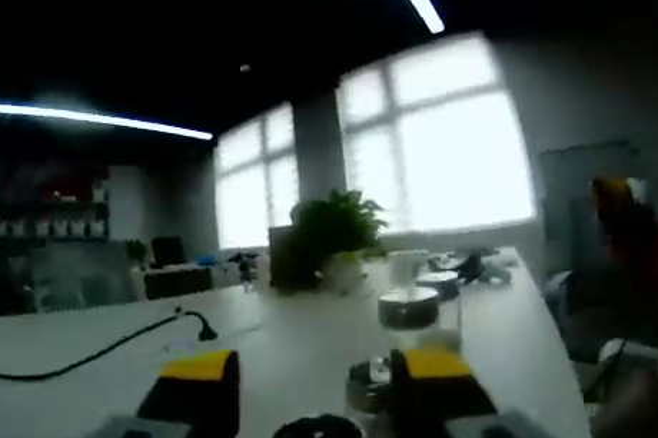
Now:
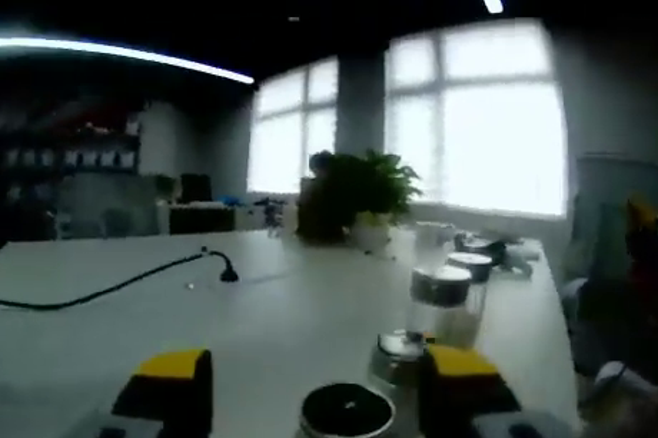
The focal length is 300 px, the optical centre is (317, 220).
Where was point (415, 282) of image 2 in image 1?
[383, 310]
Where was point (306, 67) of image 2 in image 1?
[261, 117]
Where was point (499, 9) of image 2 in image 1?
[441, 28]
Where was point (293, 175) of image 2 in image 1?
[262, 227]
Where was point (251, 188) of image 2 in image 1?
[222, 245]
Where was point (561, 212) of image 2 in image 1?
[532, 214]
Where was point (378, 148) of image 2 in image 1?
[340, 186]
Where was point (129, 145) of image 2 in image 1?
[97, 213]
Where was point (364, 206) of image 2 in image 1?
[337, 248]
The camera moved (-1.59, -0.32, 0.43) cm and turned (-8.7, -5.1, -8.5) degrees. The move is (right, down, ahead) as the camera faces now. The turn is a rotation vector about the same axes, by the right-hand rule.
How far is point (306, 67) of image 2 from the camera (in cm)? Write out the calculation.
In image 1: (261, 117)
Lens distortion: too large to triangulate
Depth ≈ 376.0 cm
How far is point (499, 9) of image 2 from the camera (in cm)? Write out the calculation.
In image 1: (441, 28)
Lens distortion: too large to triangulate
Depth ≈ 166.0 cm
